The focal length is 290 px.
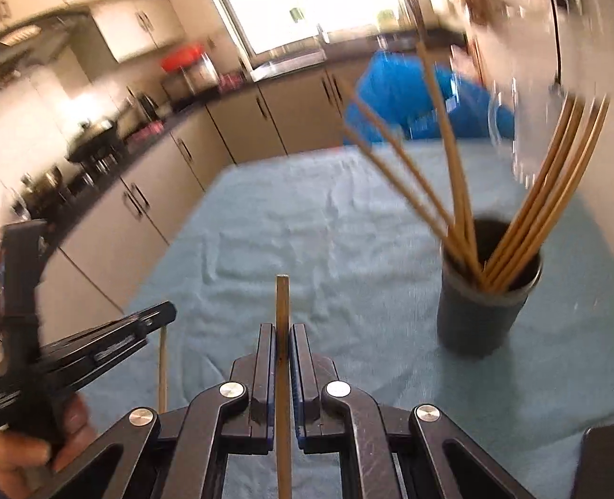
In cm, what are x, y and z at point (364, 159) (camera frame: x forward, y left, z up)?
(50.4, -10.5, 16.2)

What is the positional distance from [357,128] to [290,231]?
41.4 centimetres

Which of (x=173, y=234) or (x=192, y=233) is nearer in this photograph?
(x=192, y=233)

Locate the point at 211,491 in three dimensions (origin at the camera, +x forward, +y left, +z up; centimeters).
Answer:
(4.1, 1.8, -4.9)

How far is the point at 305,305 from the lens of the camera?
318 mm

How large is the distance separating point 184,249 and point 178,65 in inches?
68.76

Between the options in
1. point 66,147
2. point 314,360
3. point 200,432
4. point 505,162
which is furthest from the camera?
point 66,147

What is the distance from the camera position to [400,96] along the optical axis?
66.5 cm

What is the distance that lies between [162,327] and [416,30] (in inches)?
75.71

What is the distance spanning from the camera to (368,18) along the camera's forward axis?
141.3 centimetres

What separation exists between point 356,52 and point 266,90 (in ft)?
1.68

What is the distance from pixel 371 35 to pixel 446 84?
3.116 ft

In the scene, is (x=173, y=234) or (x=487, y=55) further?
(x=173, y=234)

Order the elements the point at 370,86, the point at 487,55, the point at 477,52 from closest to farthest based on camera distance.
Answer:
the point at 370,86, the point at 487,55, the point at 477,52

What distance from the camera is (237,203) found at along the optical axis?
525 millimetres

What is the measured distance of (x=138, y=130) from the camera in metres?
1.46

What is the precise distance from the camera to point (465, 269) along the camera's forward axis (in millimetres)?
200

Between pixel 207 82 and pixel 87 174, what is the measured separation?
837 mm

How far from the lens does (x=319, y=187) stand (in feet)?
1.57

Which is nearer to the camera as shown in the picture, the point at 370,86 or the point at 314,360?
the point at 314,360

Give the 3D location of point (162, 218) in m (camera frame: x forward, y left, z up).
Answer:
(1.192, 0.649, 0.143)

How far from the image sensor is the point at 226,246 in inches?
17.23

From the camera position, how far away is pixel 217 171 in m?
1.58
